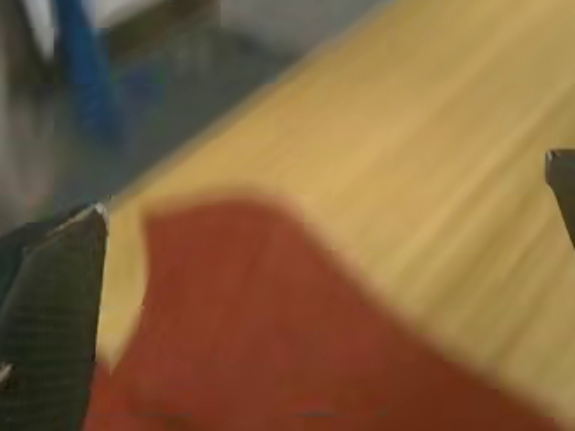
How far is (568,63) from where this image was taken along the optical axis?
0.327 metres

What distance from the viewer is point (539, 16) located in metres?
0.346

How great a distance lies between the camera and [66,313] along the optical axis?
0.283 feet

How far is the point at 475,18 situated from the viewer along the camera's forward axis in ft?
1.125
